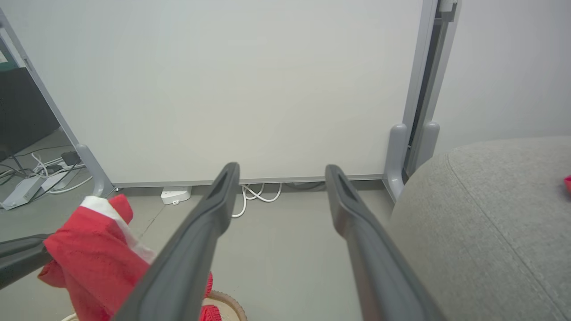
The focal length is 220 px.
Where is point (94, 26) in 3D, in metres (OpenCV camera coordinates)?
(-0.440, -0.310, 0.485)

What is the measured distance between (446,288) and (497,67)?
53.0 centimetres

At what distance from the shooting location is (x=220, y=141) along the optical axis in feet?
2.081

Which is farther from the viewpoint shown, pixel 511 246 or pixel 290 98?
pixel 290 98

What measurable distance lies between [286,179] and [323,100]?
27.3 centimetres

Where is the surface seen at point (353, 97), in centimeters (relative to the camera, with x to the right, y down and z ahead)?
(17.2, -15.1, 53.3)

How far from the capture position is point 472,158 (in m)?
0.260

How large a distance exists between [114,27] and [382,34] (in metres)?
0.603

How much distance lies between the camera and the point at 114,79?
1.814 feet

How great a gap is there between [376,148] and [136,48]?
0.661m

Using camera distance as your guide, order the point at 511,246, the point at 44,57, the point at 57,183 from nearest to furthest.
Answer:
the point at 511,246
the point at 44,57
the point at 57,183

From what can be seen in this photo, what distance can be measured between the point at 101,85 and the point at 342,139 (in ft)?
2.188

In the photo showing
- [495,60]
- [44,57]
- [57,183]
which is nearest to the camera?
[495,60]

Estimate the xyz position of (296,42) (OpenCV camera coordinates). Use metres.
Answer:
(0.029, -0.257, 0.474)

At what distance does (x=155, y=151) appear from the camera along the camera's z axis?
0.672m

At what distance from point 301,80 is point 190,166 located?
0.440m

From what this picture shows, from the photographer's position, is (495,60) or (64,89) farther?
(64,89)

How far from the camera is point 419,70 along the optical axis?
48.6 centimetres

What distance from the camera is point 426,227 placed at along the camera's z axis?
254mm

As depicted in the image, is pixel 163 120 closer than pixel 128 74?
No

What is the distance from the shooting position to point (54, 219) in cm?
76.3

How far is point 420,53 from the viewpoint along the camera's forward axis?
46.7 cm

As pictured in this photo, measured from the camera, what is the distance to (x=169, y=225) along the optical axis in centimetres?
68.0
